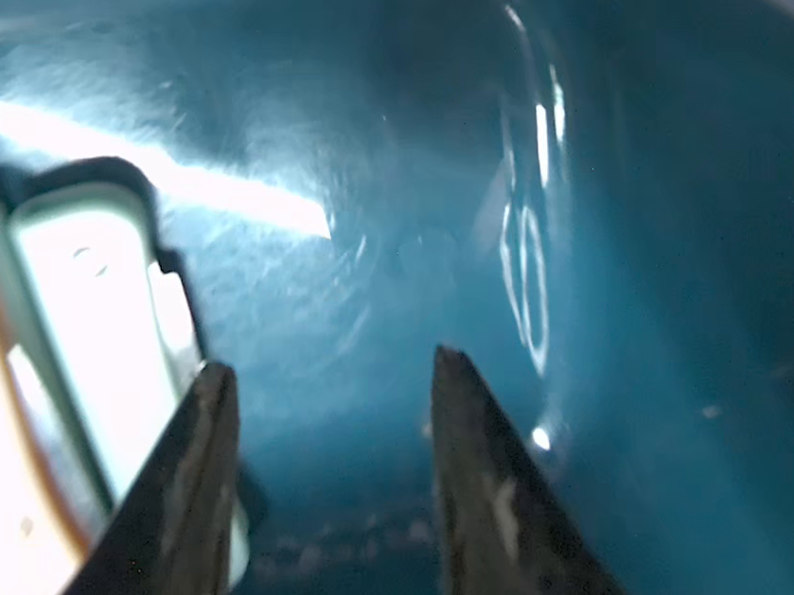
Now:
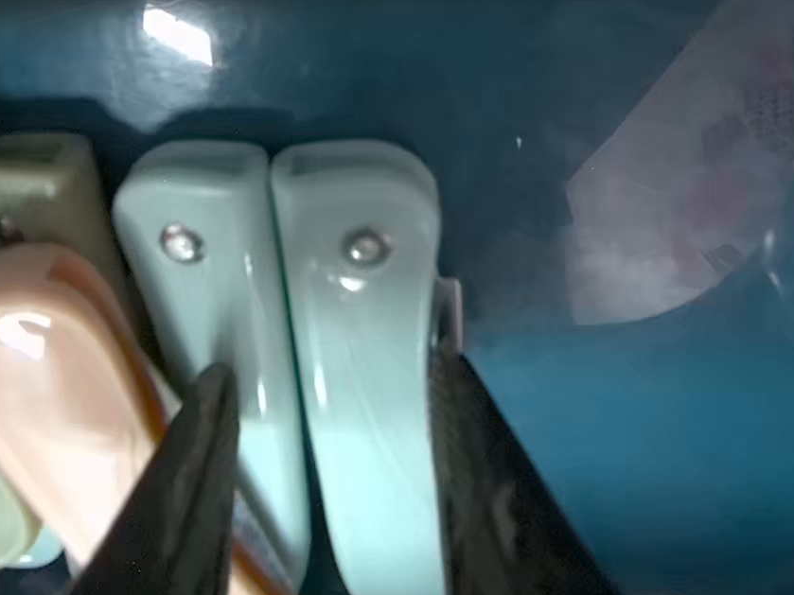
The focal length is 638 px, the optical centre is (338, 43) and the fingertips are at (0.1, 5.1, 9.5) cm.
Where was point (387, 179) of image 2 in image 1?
[101, 206]
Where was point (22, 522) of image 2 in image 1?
out of view
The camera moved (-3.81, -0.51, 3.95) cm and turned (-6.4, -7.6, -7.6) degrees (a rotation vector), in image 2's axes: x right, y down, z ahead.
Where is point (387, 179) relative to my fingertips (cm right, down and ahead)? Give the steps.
Same point in image 1: (101, 206)
Lens distortion: small
Corrected for the turn = (101, 206) rotated by (6.4, 7.6, 7.6) degrees = (183, 102)
Disparity in x = 183 − 387 = -204 px
Pixels from centre = 183 − 338 = -155 px
Depth = (focal length × move right − pixels from centre × move ahead) / disparity = (638 × (-3.81) − (-155) × 3.95) / (-204) = (-2430.78 − (-612.25)) / (-204) = -1818.53 / (-204) = 8.9 cm
Right of the camera = (x − centre x) × depth / focal length = (387 − 338) × 8.9 / 638 = 0.7 cm
Down from the camera = (y − centre y) × depth / focal length = (179 − 43) × 8.9 / 638 = 1.9 cm
From the fingertips = (right, down, depth) − fingertips = (0.7, 1.9, 8.9) − (0.1, 5.1, 9.5) = (0.6, -3.2, -0.6) cm
Between the fingers? no
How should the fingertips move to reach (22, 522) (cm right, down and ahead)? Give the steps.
Same point in image 1: out of view, so can't triangulate
Depth ≈ 9.2 cm
Right of the camera ≈ -4.6 cm
Down from the camera ≈ 6.5 cm
From the fingertips = (right, down, depth) − fingertips = (-4.6, 6.5, 9.2) − (0.1, 5.1, 9.5) = (-4.7, 1.4, -0.3) cm
Between the fingers? maybe
